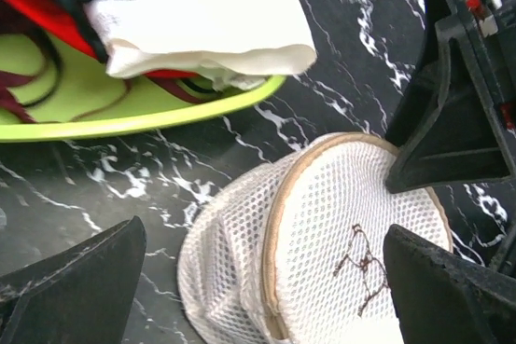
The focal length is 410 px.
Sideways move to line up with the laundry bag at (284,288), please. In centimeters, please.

right 1.1 centimeters

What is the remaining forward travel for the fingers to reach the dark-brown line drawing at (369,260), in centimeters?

~4.5 centimeters

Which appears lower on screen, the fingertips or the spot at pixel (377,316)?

the spot at pixel (377,316)

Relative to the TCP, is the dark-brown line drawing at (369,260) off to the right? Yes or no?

yes

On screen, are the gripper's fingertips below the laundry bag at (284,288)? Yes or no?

no

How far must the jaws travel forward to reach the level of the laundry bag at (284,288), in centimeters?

~1.3 centimeters

